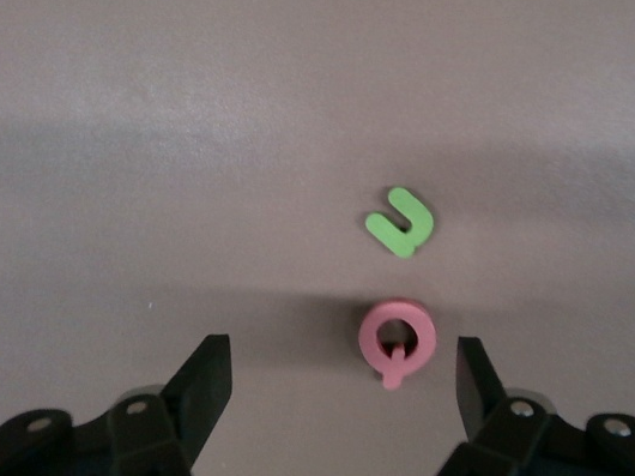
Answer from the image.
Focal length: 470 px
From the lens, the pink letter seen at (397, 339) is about 206 mm away.
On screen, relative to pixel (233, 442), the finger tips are higher.
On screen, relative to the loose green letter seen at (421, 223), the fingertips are lower.
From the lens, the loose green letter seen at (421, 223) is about 193 mm away.
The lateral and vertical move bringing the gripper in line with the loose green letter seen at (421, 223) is 31 mm right and 47 mm up.
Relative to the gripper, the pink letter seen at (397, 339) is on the right.
